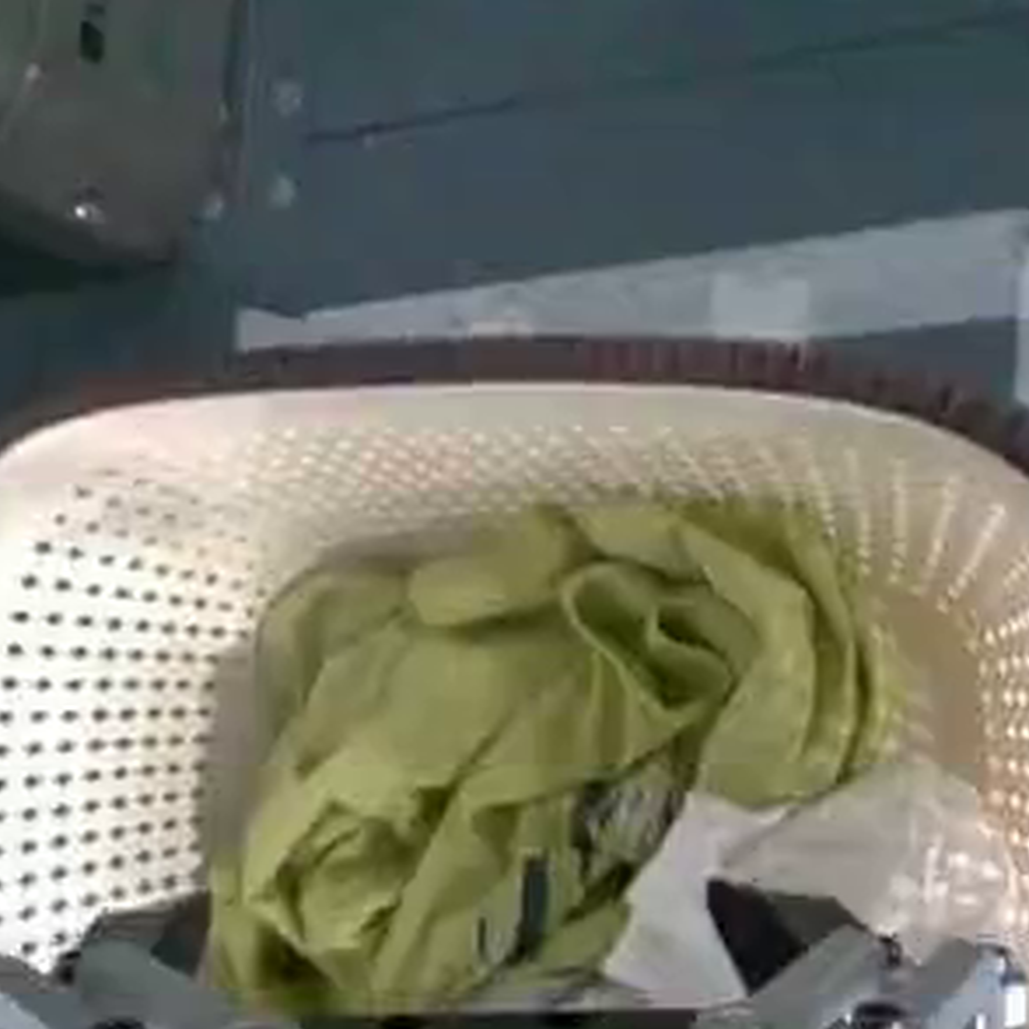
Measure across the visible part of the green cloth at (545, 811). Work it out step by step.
Physical span ≈ 13.3 cm
Edge pixels: (471, 546), (588, 964)
Apparent span = sqrt((588 - 471)^2 + (964 - 546)^2) = 434 px
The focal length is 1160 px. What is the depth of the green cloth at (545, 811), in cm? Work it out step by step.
Depth = focal length * physical span / apparent span = 1160 * 13.3 / 434 = 35.5 cm
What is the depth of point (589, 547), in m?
0.352
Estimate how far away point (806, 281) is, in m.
0.386
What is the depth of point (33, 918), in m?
0.375
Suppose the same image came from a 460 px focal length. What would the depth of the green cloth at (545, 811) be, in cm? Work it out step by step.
Depth = focal length * physical span / apparent span = 460 * 13.3 / 434 = 14.1 cm
